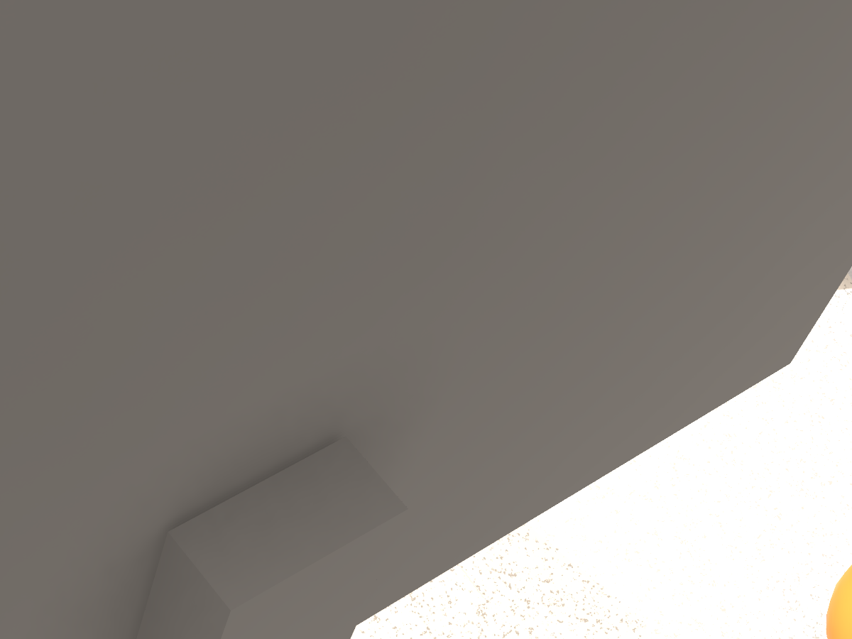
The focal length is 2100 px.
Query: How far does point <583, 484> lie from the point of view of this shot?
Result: 27.8 inches
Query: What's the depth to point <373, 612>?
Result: 25.8 inches
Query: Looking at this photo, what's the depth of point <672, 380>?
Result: 27.0 inches
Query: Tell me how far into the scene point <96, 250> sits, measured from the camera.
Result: 15.0 inches
